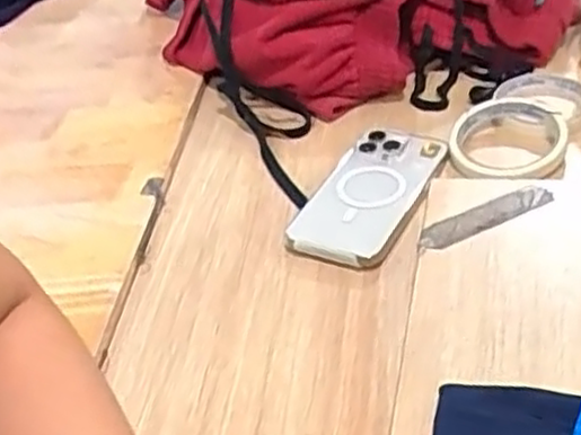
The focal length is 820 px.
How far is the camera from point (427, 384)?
45.3 cm

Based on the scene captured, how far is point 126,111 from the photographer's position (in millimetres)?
796

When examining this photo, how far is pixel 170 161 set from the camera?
72.5 centimetres

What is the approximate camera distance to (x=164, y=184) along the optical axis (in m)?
0.696

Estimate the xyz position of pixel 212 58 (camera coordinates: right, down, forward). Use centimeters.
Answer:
(-7.6, -15.7, 81.0)

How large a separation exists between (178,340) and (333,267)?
12.2cm

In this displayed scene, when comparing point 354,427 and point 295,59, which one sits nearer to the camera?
point 354,427

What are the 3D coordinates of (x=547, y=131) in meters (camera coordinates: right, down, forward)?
(0.216, -0.072, 0.673)

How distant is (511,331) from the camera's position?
46.9cm

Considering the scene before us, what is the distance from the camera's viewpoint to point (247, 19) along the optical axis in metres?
0.770

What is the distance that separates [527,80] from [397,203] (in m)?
0.211

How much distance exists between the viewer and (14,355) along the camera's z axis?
1.123 ft

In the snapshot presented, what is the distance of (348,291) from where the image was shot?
576 mm

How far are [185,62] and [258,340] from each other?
387 mm

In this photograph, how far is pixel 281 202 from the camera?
66.1cm

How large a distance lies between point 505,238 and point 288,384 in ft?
0.562

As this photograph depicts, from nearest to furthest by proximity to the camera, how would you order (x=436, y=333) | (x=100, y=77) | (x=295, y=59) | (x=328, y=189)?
1. (x=436, y=333)
2. (x=328, y=189)
3. (x=295, y=59)
4. (x=100, y=77)

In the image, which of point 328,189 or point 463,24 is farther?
point 463,24

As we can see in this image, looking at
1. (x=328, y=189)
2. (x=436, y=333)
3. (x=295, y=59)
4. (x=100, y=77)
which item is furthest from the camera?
(x=100, y=77)

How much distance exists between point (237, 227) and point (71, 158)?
19.3cm

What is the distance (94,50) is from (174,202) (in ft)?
0.957

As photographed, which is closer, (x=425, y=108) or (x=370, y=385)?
(x=370, y=385)

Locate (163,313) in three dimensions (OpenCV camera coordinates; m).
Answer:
(-0.091, 0.069, 0.591)
